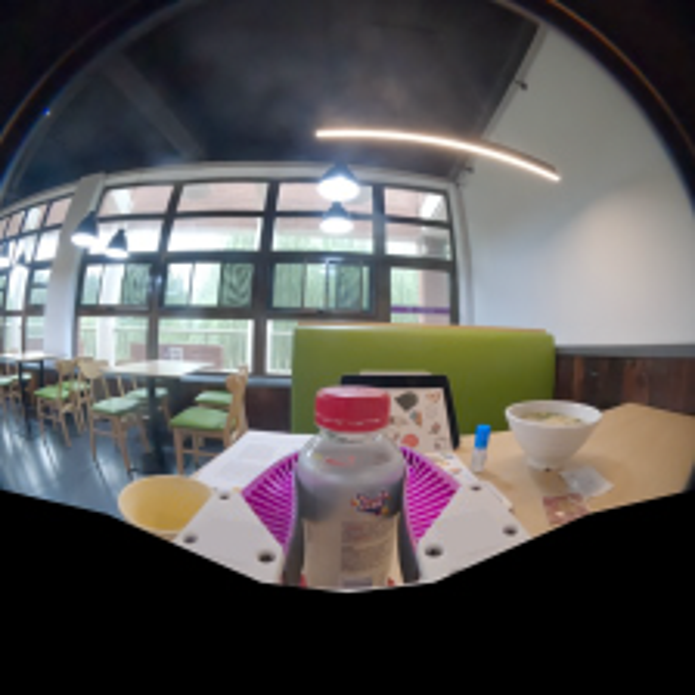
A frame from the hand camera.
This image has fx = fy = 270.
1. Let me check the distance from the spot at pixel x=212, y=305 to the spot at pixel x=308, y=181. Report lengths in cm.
about 193.0 cm
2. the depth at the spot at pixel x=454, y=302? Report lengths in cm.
about 307.8 cm
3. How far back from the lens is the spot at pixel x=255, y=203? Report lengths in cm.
about 285.4 cm
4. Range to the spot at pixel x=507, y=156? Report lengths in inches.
about 25.8 in
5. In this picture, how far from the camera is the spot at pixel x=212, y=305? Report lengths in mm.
about 2778 mm
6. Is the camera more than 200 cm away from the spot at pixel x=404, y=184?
yes
